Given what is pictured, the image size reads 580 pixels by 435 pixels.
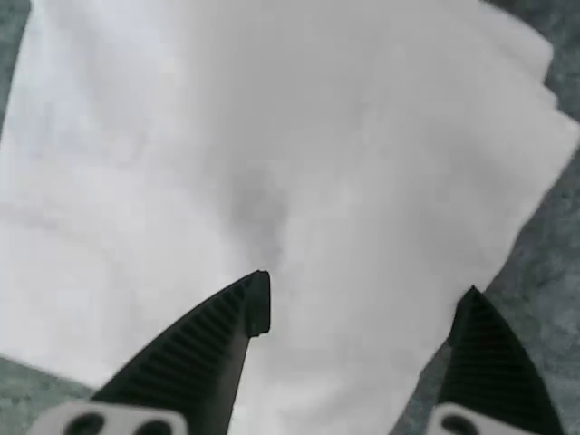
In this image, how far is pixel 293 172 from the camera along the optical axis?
138 millimetres

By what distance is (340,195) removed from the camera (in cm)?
14.0

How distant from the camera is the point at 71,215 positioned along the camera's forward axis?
14.9cm

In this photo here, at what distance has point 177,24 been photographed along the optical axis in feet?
0.401

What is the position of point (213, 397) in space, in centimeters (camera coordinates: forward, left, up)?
(8.6, 1.8, -3.7)

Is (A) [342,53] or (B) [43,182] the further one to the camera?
(B) [43,182]

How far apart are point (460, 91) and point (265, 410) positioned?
0.456 feet

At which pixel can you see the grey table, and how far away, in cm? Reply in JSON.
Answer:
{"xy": [547, 244], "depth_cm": 14.2}

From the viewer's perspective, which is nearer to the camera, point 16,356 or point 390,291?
point 390,291

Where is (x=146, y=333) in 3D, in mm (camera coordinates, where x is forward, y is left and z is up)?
(165, 61, -46)

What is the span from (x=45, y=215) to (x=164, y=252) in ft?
0.146

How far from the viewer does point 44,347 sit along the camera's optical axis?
17.2 cm

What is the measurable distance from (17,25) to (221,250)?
0.311 feet

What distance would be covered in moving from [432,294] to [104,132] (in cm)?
12.8

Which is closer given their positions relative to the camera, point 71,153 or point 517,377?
point 517,377

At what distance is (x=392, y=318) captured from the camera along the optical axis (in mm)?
155

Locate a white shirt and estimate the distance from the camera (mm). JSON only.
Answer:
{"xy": [271, 135], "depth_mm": 134}

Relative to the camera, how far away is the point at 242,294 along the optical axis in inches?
4.72

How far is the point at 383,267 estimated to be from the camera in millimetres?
149
